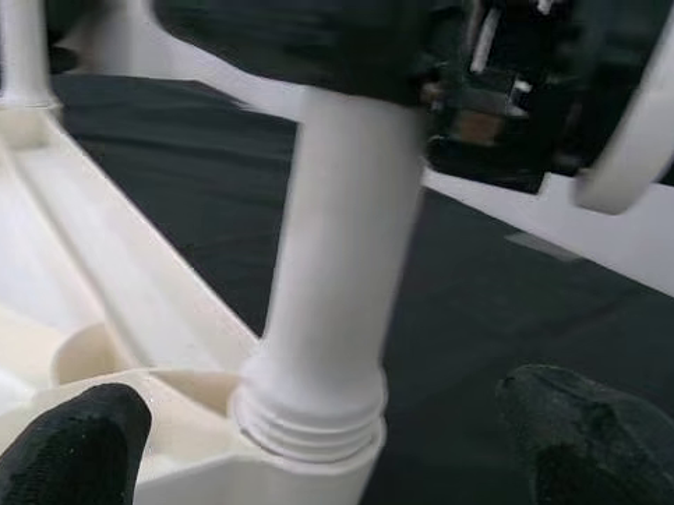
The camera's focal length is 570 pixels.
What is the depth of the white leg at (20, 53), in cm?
53.3
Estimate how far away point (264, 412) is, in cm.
19.6
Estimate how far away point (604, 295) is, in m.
0.46
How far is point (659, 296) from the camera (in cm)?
47.3
